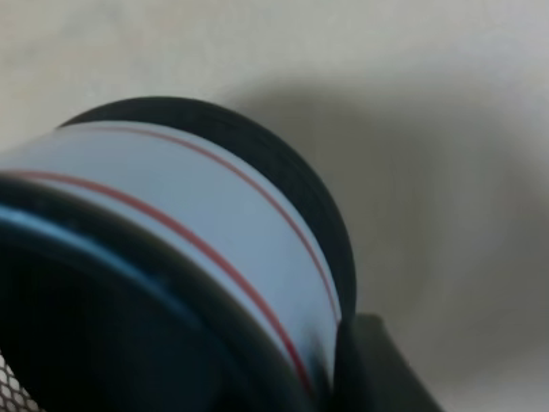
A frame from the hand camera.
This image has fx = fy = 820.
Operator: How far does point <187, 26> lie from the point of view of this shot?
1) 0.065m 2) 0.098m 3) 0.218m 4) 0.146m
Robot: 3
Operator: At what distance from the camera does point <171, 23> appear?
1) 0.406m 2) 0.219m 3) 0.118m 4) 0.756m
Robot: 2
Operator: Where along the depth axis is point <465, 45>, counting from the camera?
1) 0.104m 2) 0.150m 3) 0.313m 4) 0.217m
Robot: 4
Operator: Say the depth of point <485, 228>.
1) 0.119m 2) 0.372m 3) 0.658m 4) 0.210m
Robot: 4
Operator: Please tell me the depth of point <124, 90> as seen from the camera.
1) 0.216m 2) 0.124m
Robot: 1
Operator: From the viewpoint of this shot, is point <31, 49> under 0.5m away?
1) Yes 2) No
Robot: 1
